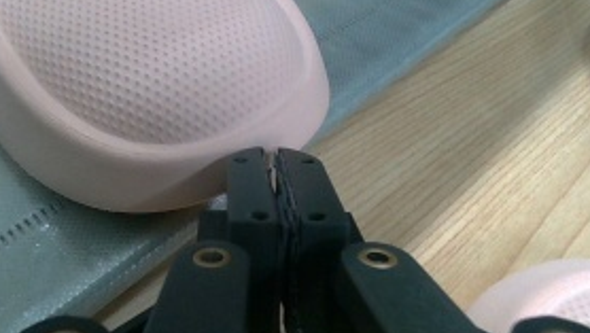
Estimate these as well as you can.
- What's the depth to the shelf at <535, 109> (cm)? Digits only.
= 19
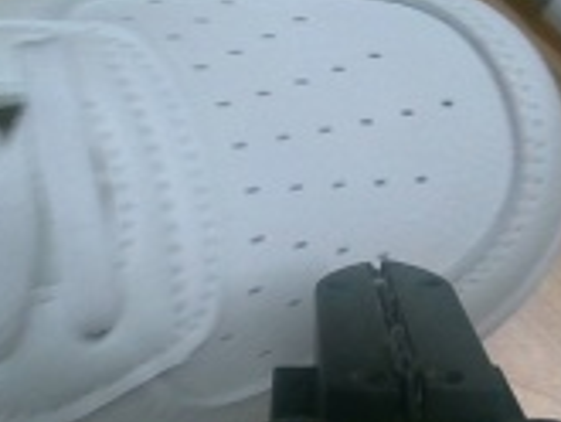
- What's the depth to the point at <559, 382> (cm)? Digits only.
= 17
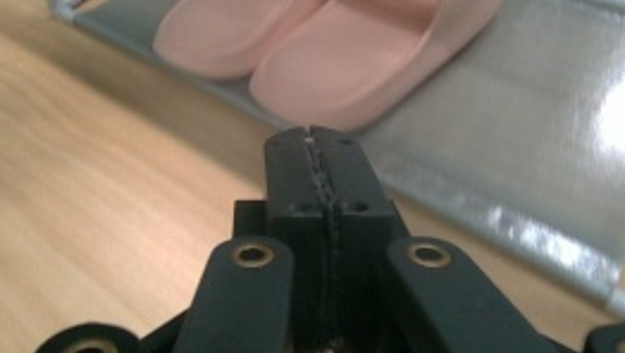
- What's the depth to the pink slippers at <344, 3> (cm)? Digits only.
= 38
